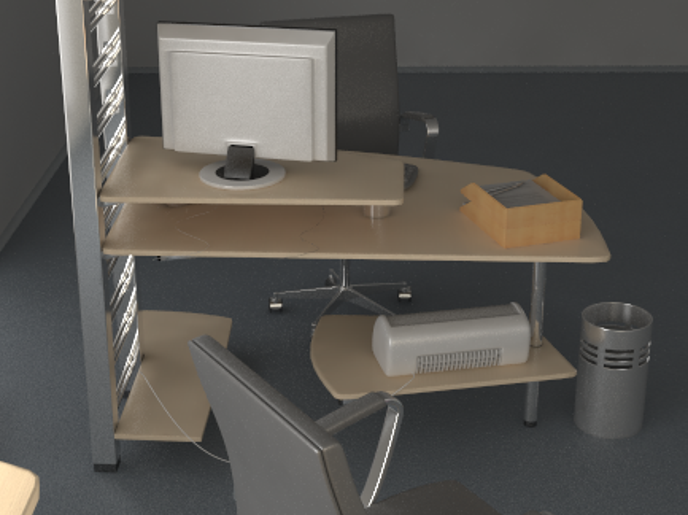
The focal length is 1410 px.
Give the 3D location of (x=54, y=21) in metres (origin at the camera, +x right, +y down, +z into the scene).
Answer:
(-1.42, -1.16, 6.82)

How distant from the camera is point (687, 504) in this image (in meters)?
4.09

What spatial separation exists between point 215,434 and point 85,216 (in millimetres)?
919

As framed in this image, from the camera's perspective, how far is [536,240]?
3.94 metres

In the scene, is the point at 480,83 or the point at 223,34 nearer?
the point at 223,34

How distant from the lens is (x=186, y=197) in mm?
3847

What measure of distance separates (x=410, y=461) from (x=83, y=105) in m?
1.46

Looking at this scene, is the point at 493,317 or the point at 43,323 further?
the point at 43,323

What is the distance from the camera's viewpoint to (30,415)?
14.8 feet

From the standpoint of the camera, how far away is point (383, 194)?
3862mm

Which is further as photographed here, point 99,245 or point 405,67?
point 405,67

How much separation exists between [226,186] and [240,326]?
134 cm

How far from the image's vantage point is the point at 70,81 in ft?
12.3

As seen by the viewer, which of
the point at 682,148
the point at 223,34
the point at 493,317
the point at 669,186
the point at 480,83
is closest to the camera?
the point at 223,34

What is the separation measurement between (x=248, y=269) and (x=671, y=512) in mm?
2163

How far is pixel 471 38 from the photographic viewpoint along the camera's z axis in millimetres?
8295

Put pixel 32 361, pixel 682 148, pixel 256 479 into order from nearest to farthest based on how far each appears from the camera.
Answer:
pixel 256 479 → pixel 32 361 → pixel 682 148

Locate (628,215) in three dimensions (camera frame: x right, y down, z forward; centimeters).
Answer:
(121, -18, 619)

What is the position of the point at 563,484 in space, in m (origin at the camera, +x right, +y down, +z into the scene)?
(0.63, 0.66, 4.18)

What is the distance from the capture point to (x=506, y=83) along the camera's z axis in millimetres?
8124

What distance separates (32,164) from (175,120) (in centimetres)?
262

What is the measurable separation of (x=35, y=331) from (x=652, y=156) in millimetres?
3252

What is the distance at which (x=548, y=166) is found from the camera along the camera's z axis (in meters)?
6.80
